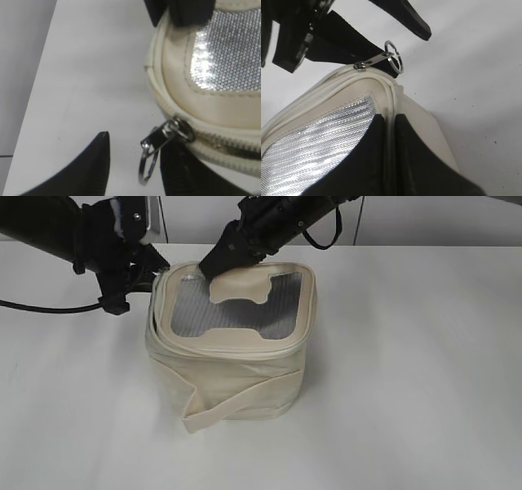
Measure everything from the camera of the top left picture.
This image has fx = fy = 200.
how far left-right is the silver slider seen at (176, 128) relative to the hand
Right by 1.6 cm

